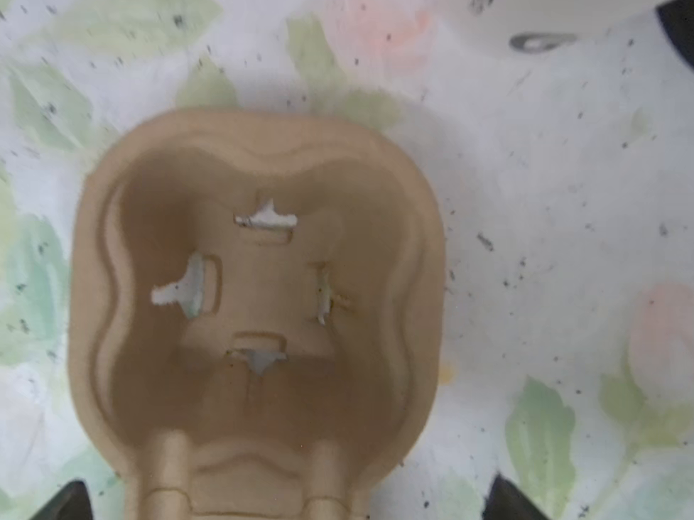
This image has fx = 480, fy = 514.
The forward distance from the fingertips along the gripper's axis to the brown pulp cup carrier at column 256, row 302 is 8.6 cm.
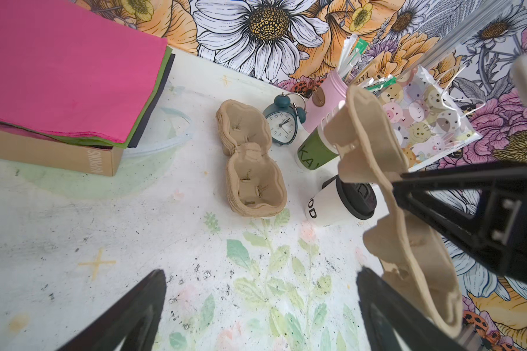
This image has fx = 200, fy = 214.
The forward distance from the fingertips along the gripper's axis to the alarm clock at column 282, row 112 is 37.5 cm.
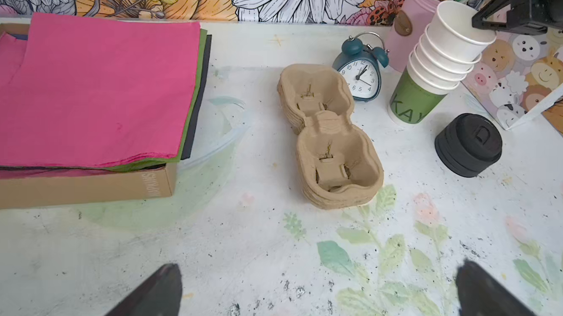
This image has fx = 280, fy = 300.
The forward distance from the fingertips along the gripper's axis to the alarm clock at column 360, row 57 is 39.6 cm.
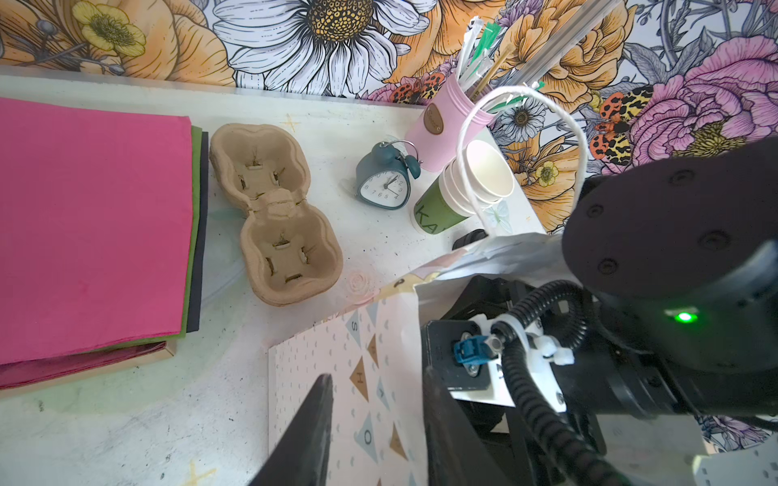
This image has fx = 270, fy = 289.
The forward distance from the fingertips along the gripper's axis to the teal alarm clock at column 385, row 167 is 33.6 cm.
